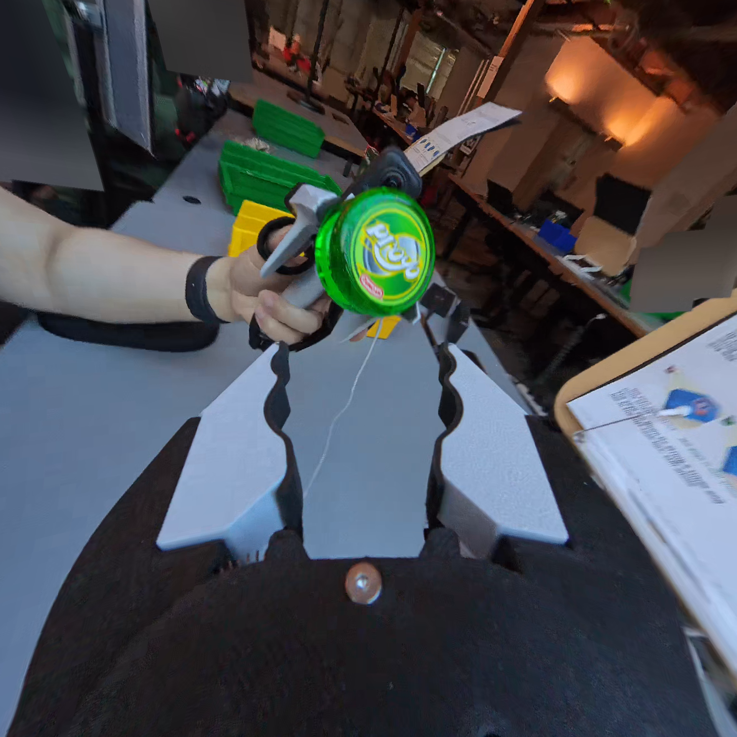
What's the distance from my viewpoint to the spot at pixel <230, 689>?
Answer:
About 40 millimetres
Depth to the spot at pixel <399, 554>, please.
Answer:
About 322 millimetres
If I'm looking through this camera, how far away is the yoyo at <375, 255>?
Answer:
About 135 millimetres
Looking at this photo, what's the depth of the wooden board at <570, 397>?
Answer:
About 380 millimetres
